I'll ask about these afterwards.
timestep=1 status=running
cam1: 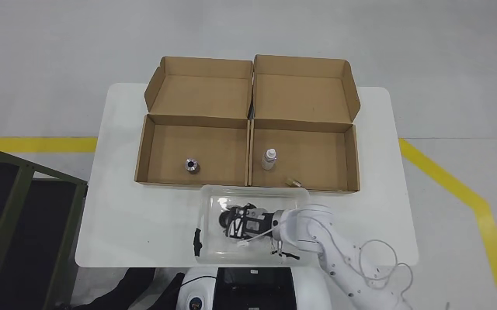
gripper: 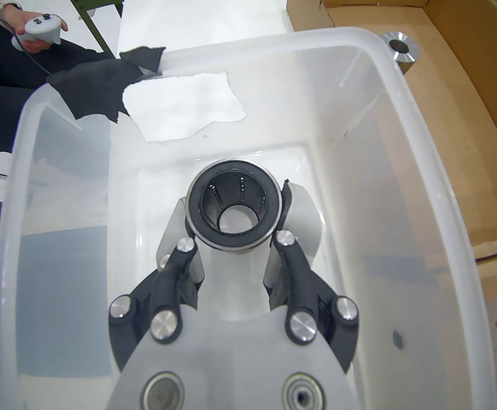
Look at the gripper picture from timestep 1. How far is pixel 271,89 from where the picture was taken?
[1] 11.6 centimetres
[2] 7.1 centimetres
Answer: 1
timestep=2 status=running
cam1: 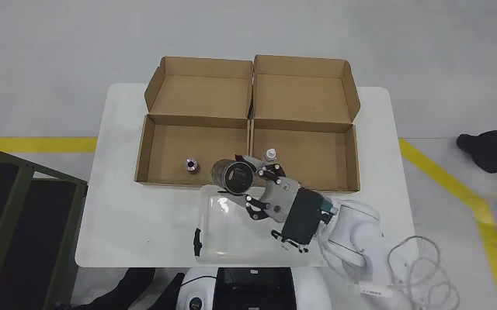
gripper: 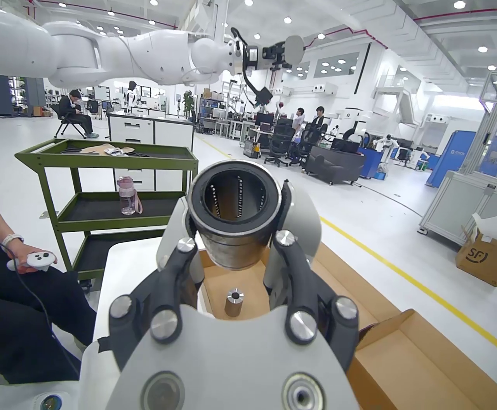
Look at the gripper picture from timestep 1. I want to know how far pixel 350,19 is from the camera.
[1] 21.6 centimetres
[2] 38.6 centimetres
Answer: 1
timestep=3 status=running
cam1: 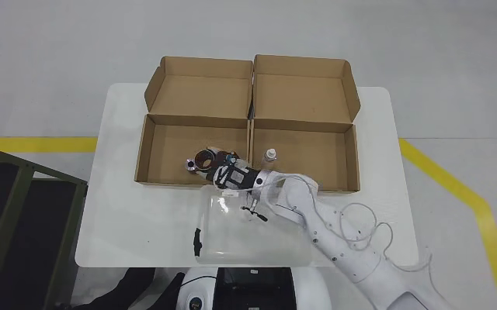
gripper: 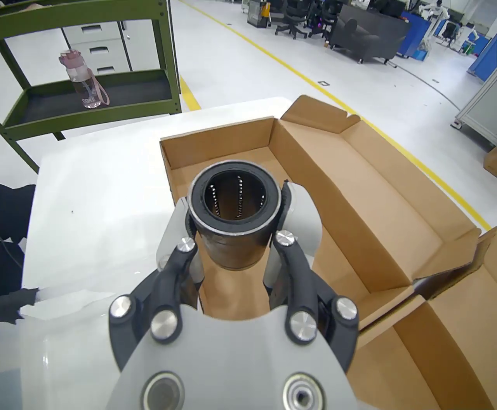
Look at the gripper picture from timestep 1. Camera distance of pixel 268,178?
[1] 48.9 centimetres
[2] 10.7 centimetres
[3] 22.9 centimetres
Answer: 2
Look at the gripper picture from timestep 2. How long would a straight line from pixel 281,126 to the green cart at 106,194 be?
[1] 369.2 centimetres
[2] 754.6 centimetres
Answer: 1
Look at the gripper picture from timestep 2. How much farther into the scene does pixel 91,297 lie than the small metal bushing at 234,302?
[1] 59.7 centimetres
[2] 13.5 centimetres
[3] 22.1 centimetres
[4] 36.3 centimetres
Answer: 1
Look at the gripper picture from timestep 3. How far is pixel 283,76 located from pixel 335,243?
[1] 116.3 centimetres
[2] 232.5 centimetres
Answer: 2
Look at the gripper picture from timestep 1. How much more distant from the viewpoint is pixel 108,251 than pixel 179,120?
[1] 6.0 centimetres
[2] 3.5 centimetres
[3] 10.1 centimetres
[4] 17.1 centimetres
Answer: 2
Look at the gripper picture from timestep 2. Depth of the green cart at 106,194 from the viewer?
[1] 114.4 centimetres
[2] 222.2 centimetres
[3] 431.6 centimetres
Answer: 1
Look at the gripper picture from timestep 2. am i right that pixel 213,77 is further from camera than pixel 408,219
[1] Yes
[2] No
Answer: 2
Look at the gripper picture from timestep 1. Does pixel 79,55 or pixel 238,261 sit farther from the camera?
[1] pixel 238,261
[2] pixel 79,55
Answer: 2
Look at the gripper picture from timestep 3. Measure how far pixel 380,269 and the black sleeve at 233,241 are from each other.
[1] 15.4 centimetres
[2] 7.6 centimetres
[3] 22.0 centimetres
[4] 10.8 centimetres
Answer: 3
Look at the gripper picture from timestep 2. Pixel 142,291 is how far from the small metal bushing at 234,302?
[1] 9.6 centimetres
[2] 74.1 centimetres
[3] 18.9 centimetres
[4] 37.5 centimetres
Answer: 4
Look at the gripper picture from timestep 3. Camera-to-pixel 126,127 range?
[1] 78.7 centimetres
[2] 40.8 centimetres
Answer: 2
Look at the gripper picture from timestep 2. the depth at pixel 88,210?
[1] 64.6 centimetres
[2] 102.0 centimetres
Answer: 2
